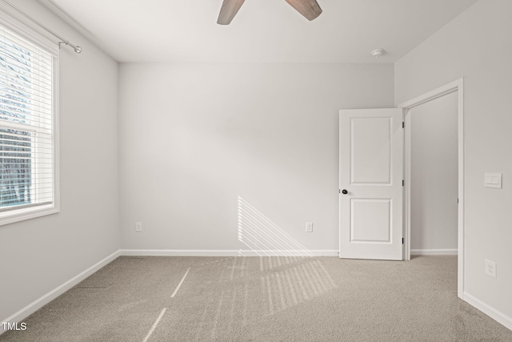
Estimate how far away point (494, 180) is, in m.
2.080
